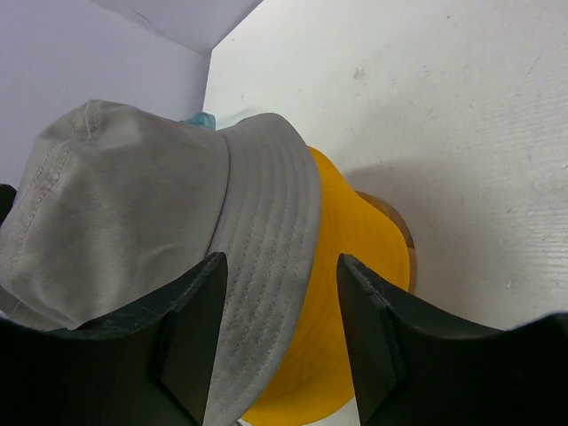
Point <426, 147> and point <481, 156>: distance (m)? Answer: roughly 0.051 metres
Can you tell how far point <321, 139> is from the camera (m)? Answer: That's 0.435 metres.
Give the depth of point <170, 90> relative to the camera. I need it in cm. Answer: Estimated at 81.0 centimetres.
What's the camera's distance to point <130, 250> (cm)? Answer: It's about 16.5 centimetres away.
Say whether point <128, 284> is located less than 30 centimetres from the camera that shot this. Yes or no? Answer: yes
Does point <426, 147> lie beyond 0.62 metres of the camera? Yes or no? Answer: no
